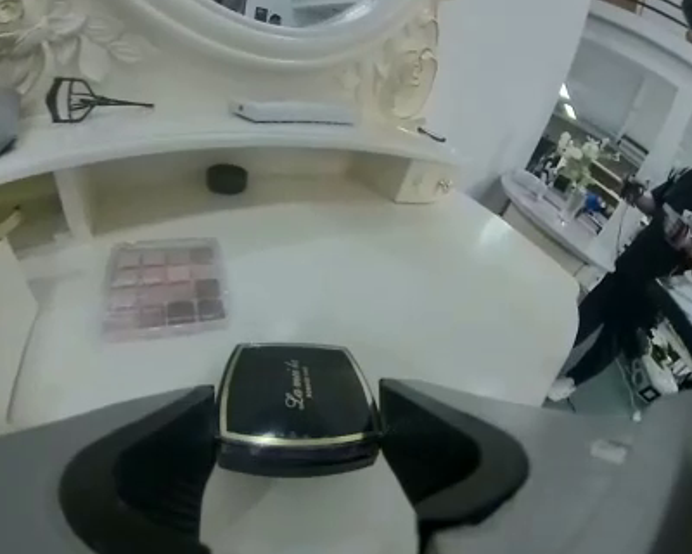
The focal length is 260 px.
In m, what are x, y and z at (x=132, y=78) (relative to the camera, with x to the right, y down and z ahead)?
(-0.195, -0.191, 0.157)

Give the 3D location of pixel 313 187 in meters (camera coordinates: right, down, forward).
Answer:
(-0.042, -0.125, 0.351)

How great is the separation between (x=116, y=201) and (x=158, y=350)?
0.188 m

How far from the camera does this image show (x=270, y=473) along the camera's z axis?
8.3cm

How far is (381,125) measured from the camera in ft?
1.276

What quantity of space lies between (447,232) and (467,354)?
0.214m

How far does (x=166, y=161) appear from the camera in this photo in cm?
23.2

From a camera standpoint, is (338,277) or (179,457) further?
(338,277)

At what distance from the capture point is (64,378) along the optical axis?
88 mm

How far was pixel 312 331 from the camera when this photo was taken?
0.180 meters

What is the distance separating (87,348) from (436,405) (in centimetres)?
17.8

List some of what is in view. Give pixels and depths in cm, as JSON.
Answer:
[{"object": "white stick", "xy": [294, 113], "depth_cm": 23.5}, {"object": "pink eyeshadow palette", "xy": [166, 284], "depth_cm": 15.3}, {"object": "eyelash curler", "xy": [94, 99], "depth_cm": 12.2}]

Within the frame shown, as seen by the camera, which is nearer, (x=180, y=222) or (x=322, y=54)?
(x=180, y=222)

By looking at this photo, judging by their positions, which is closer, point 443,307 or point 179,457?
point 179,457

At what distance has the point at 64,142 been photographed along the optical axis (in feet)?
0.309

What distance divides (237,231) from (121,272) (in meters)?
0.111

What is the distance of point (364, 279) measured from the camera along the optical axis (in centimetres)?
24.2

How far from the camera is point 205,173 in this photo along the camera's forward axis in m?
0.272
